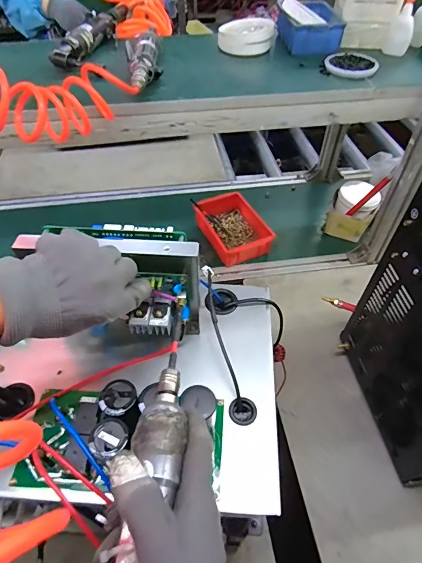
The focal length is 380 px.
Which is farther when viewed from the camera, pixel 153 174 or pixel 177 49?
pixel 153 174

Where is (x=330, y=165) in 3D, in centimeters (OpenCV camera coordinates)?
(34.4, -33.3, 108.4)

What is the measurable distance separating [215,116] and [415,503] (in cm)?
68.5

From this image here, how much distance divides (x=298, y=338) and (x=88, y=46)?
674 millimetres

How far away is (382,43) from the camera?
70.5cm

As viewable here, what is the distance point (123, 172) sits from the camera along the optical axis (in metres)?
1.186

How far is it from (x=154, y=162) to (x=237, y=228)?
1.386ft

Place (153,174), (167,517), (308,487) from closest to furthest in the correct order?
(167,517) < (308,487) < (153,174)

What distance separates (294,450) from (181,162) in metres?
0.898

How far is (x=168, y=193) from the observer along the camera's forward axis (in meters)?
1.082

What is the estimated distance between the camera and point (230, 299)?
49.4 cm

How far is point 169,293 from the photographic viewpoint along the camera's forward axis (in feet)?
1.323

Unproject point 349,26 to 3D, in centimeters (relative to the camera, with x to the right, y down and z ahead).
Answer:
(25.8, -47.4, 70.0)

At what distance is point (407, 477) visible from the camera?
1.906 ft

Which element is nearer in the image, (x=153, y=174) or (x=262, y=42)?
(x=262, y=42)

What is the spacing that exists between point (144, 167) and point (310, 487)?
984 millimetres

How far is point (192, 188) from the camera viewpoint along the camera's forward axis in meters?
1.083

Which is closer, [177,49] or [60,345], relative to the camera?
[60,345]

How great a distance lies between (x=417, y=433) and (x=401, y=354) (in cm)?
11.2

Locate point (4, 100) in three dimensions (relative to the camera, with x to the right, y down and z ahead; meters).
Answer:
(-0.242, -0.212, 0.440)

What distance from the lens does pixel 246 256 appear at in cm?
89.4

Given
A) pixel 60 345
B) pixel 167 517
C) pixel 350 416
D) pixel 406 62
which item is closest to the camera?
pixel 167 517

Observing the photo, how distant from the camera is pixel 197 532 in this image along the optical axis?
0.232 meters
